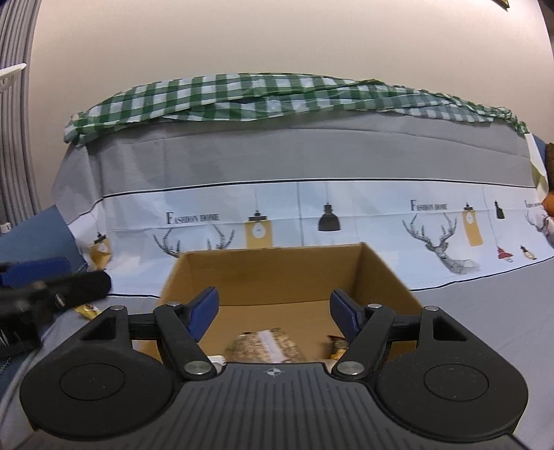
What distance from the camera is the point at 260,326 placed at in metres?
0.363

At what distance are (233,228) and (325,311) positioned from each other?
297mm

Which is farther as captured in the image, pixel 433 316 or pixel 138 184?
pixel 138 184

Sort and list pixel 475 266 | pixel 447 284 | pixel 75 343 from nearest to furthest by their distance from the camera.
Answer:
pixel 75 343 < pixel 447 284 < pixel 475 266

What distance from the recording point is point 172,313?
0.087 m

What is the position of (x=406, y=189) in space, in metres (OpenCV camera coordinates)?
(0.343, -0.112, 0.606)

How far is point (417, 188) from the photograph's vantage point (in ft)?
1.993

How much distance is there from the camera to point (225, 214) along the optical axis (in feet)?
1.920

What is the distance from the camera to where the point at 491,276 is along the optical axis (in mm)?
471

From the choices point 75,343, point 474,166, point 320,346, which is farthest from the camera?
point 474,166

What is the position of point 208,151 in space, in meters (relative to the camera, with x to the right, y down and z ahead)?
(-0.152, -0.187, 0.561)

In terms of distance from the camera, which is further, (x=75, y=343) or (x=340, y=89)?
(x=340, y=89)

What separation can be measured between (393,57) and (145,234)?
3.003ft

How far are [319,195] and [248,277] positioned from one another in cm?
29.9

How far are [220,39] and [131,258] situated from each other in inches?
26.29

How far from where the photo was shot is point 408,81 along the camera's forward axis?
0.672 metres

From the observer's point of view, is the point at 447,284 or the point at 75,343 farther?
the point at 447,284

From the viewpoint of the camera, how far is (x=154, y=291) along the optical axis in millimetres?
458

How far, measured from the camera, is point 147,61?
601mm

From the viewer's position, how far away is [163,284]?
1.598 ft

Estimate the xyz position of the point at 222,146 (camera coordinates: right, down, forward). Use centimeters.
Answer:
(-12.0, -19.6, 56.3)

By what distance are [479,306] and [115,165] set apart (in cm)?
87.4

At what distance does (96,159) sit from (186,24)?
1.631 ft
